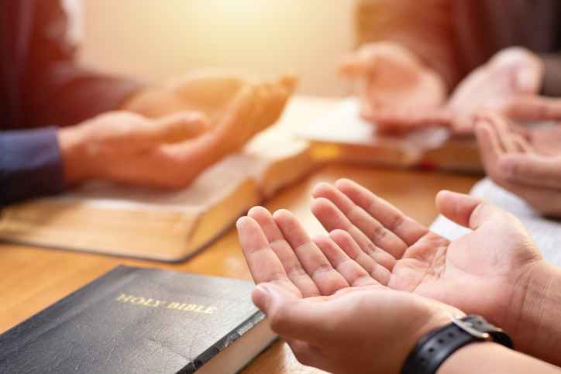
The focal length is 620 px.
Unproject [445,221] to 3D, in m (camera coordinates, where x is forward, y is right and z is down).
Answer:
(0.81, 0.22, 0.04)

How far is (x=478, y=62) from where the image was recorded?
57.0 inches

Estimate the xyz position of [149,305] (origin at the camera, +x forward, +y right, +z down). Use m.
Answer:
(0.63, -0.13, 0.12)

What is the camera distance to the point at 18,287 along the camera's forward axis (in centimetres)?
76

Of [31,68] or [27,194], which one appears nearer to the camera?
[27,194]

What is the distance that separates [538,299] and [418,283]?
11 centimetres

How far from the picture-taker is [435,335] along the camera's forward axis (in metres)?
0.48

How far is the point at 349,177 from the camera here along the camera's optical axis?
3.85 ft

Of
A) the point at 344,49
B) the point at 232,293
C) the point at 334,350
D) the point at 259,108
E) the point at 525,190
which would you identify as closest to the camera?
the point at 334,350

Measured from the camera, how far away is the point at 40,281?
2.56 ft

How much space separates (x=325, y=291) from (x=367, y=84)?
84cm

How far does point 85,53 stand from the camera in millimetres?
2125

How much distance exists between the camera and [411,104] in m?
1.31

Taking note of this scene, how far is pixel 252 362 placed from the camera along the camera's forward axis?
611mm

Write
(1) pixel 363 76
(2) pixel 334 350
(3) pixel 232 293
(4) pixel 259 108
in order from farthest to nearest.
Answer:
(1) pixel 363 76 → (4) pixel 259 108 → (3) pixel 232 293 → (2) pixel 334 350

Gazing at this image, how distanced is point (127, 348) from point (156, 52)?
163 centimetres

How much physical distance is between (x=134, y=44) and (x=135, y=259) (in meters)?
1.38

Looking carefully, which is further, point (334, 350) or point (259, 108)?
point (259, 108)

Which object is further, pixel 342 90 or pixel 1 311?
pixel 342 90

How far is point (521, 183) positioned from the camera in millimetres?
832

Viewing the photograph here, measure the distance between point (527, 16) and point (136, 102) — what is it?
0.88 meters

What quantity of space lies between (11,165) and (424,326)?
70 cm

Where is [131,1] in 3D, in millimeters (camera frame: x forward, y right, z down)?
(2018, -484, -601)
